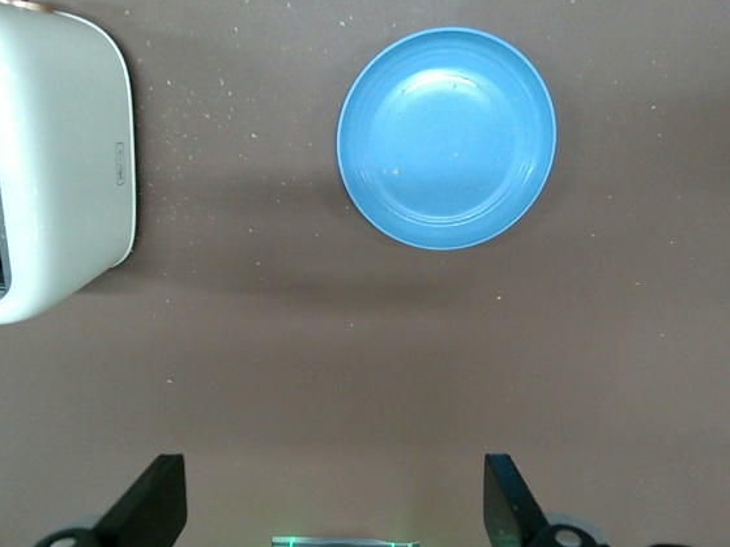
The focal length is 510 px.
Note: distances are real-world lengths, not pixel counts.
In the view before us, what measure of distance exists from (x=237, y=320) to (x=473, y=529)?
41.8cm

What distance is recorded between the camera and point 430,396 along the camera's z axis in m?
0.586

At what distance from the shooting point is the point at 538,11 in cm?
44.0

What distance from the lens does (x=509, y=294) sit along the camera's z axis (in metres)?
0.539

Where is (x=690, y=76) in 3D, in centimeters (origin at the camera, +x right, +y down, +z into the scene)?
(30.0, -18.2, 45.9)

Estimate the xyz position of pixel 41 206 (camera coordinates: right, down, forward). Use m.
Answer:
(-0.223, -0.046, 0.348)

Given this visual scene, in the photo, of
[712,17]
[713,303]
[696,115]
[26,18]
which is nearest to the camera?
[26,18]

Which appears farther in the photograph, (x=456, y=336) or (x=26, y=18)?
(x=456, y=336)

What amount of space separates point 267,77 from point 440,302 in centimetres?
28.3

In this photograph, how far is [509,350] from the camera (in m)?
0.564

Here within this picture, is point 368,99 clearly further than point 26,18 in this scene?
Yes

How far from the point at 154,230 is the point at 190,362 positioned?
15.6 cm

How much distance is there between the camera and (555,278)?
0.532 metres

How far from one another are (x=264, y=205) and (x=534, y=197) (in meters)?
0.261

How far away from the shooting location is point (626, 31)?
44.6 cm

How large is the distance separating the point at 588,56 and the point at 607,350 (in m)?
0.312

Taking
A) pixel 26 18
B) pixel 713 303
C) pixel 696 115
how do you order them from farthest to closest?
1. pixel 713 303
2. pixel 696 115
3. pixel 26 18

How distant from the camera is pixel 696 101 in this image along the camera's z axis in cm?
46.7

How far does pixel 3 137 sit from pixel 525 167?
413 millimetres

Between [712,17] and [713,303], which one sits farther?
[713,303]

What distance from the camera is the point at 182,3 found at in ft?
1.439

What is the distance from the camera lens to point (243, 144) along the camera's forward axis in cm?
48.3

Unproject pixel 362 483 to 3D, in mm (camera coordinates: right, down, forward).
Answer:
(-3, 265, 635)
